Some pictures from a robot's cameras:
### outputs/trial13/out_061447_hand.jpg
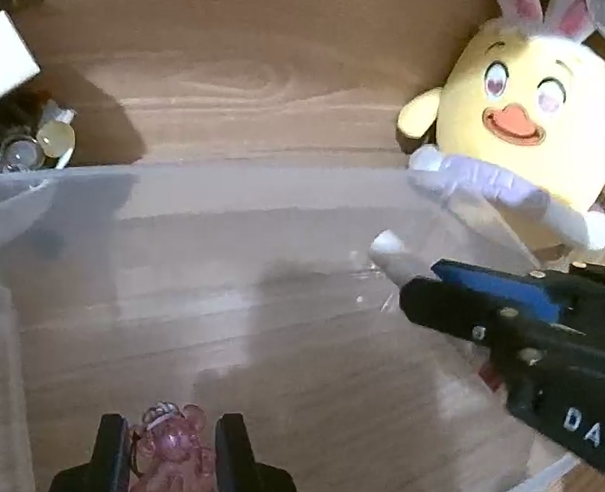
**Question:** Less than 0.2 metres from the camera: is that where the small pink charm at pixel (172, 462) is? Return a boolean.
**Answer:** True

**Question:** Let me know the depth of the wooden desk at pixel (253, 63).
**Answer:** 0.313 metres.

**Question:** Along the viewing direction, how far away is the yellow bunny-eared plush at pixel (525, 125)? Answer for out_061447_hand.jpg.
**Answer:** 0.312 metres.

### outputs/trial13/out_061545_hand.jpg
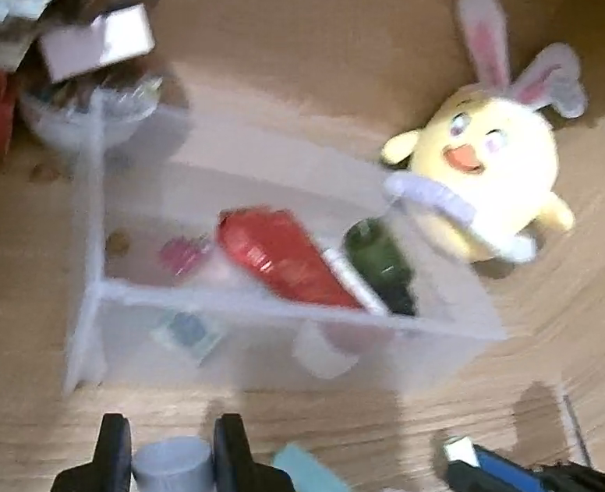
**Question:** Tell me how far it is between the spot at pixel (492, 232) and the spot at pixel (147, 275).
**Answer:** 0.311 metres.

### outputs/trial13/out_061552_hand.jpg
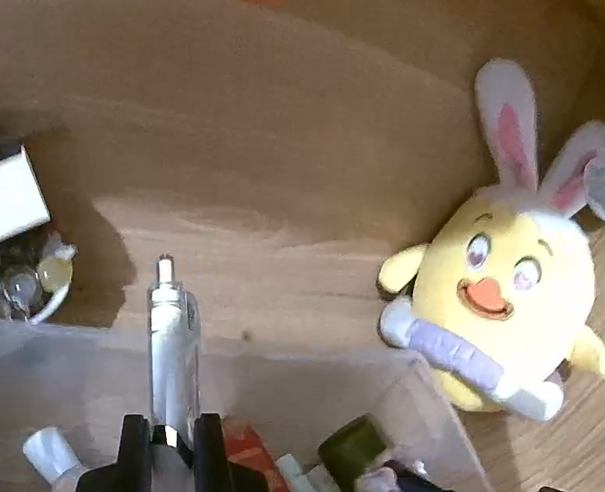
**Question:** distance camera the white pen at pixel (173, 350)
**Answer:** 0.124 metres.

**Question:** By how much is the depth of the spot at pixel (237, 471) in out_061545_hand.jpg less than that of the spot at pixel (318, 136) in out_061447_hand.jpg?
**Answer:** 0.296 metres.

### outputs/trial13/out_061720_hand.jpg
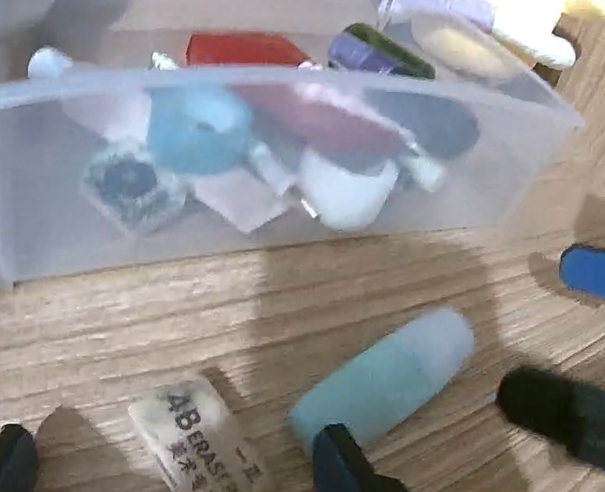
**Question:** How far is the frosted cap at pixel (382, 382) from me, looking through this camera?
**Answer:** 0.140 metres.

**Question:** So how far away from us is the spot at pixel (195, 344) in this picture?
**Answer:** 0.145 metres.

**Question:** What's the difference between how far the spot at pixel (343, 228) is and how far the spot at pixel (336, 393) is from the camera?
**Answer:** 0.056 metres.

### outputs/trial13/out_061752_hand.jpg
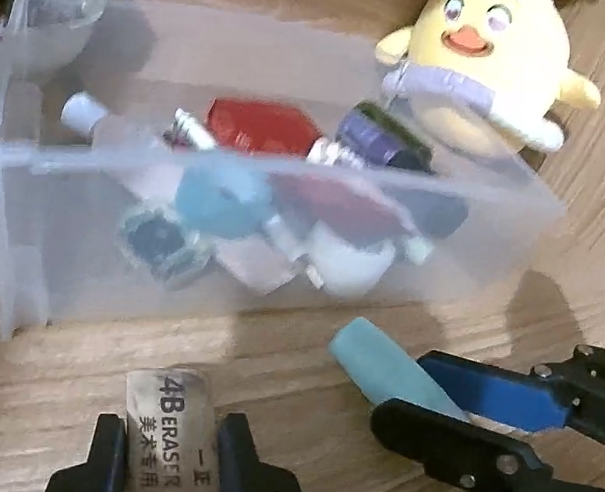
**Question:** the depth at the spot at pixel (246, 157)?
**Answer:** 0.135 metres.

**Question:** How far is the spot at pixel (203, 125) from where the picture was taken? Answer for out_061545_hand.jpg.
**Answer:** 0.305 metres.

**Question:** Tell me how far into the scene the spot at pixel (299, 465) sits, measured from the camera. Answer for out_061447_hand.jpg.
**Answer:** 0.187 metres.

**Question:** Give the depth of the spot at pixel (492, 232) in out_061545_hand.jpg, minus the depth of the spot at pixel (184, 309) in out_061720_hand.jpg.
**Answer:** 0.272 metres.

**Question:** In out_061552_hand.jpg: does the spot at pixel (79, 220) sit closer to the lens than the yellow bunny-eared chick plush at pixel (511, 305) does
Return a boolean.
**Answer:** True

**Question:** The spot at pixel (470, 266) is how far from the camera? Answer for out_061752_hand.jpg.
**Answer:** 0.236 metres.

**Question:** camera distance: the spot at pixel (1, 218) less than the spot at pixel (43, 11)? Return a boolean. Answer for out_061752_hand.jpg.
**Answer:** True

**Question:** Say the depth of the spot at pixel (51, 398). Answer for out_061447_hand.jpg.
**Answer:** 0.168 metres.

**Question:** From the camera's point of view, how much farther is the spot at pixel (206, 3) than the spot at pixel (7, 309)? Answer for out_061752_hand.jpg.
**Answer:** 0.230 metres.

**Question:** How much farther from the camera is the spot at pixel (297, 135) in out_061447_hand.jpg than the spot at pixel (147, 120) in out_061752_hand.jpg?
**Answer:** 0.097 metres.

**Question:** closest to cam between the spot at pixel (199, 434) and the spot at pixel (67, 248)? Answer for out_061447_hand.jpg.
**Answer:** The spot at pixel (199, 434).

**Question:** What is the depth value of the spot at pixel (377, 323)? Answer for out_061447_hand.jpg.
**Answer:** 0.267 metres.

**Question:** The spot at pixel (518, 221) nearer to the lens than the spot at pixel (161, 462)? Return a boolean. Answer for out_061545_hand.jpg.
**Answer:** False

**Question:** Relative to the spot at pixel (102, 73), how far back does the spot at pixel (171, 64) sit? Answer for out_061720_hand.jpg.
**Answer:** 0.141 metres.

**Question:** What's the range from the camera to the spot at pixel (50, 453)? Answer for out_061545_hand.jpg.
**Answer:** 0.175 metres.

